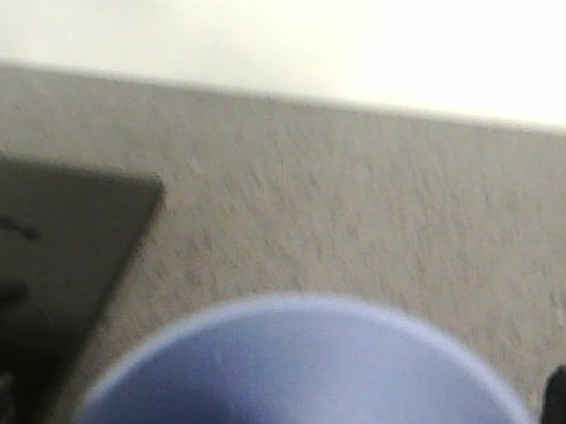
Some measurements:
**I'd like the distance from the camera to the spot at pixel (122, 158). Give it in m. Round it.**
about 0.37 m

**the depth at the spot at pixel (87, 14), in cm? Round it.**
about 42 cm

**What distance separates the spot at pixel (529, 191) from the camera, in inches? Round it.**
about 14 in

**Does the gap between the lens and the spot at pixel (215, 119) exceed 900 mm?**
no

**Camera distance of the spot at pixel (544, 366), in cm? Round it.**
about 28 cm

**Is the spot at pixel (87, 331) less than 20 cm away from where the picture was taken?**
no

